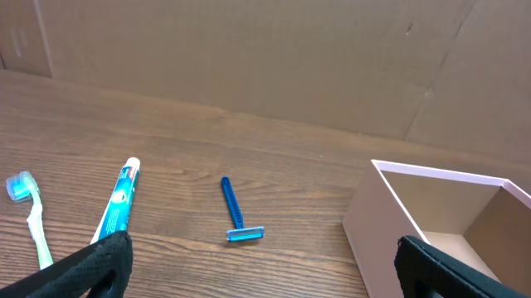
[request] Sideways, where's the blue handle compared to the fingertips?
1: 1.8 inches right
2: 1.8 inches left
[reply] 2
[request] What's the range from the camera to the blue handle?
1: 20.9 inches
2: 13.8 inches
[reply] 2
